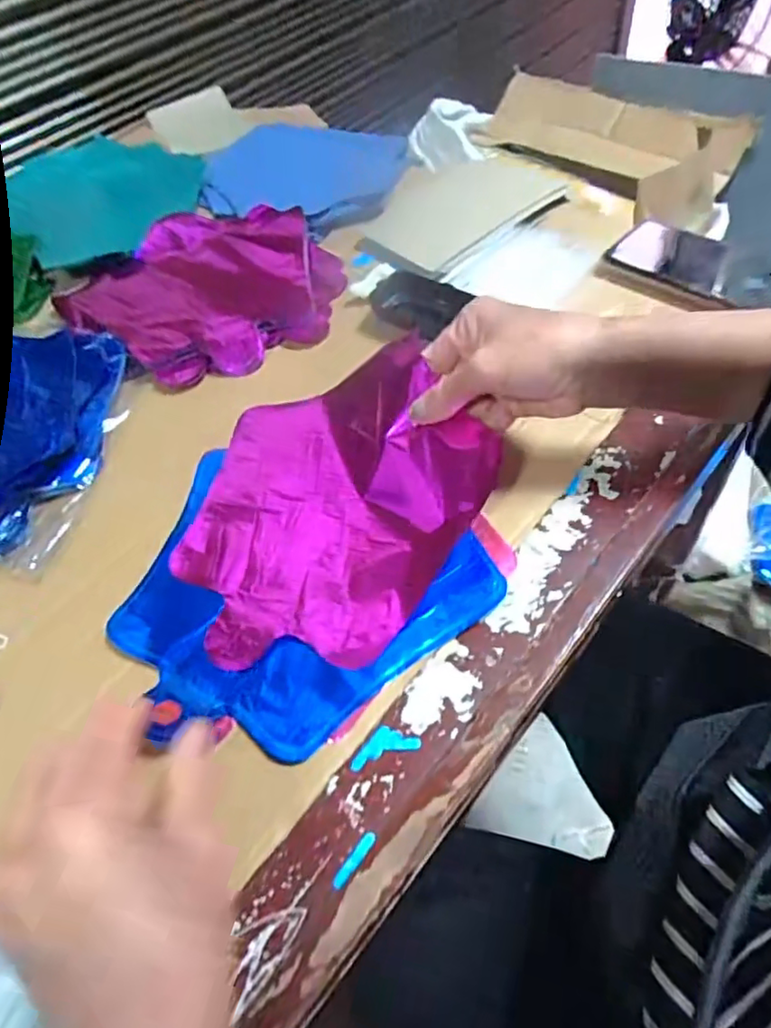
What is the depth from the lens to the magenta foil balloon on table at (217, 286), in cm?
57.6
